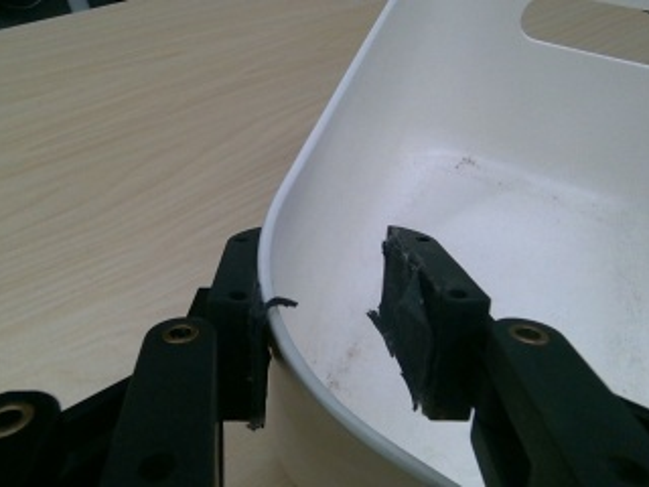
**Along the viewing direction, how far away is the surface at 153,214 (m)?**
~0.267m

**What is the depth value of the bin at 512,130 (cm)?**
~29.0cm

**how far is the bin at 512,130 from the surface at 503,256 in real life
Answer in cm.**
~8.5cm

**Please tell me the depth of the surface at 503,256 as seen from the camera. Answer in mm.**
~265mm

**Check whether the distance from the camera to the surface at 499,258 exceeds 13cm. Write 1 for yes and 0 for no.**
1

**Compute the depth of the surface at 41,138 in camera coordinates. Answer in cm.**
~29.7cm

